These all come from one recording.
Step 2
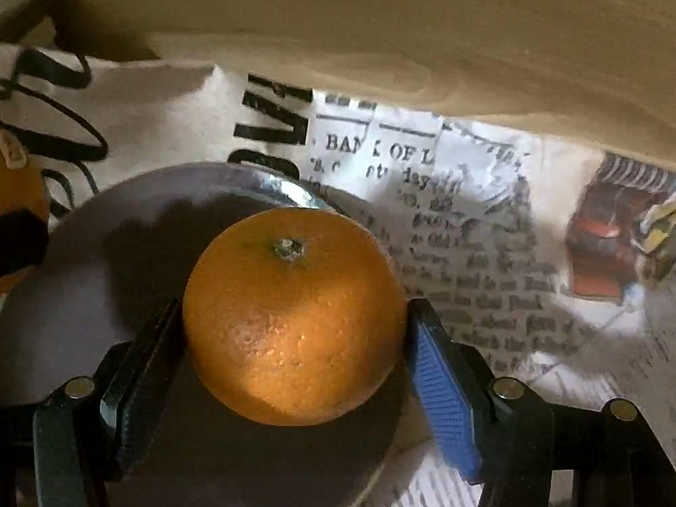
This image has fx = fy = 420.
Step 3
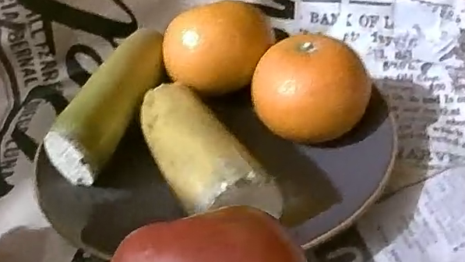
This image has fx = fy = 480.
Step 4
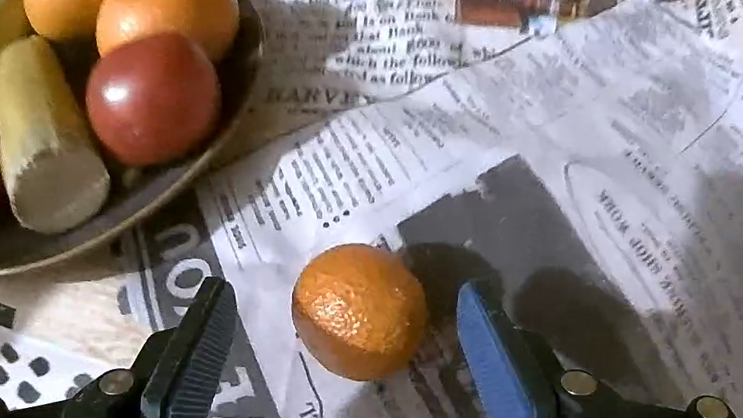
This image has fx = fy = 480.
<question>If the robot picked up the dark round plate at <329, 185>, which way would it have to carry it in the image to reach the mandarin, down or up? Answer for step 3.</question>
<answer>Up</answer>
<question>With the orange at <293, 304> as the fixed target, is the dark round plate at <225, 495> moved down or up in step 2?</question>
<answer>Up</answer>
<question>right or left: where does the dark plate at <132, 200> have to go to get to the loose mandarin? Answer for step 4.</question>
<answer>Right</answer>
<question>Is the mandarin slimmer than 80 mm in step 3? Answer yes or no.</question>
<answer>Yes</answer>
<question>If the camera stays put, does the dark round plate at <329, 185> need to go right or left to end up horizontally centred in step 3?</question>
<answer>Left</answer>
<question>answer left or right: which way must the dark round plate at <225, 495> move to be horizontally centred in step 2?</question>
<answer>Right</answer>
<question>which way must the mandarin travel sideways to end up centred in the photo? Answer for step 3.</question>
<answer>Left</answer>
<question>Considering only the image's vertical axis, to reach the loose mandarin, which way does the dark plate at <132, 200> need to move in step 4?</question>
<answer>Down</answer>
